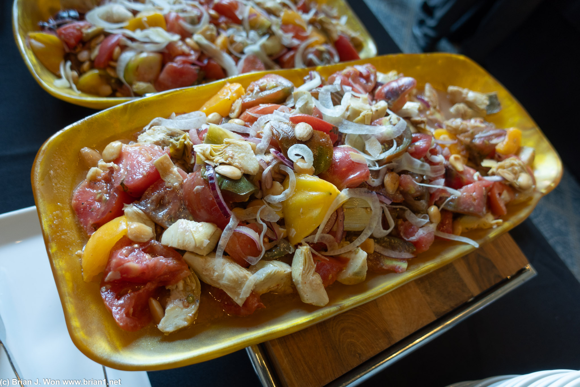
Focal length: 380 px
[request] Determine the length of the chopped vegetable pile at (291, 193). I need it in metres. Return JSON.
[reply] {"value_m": 0.372}
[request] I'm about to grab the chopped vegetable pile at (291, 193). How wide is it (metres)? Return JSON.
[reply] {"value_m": 0.198}
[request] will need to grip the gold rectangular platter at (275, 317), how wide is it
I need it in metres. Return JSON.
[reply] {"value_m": 0.206}
